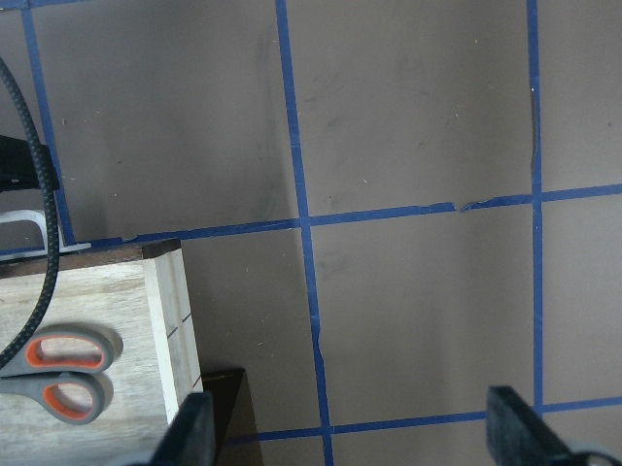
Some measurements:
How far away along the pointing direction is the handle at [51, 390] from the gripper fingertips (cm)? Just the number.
18.9

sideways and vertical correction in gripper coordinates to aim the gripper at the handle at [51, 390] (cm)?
22.4 to the left, then 8.8 down

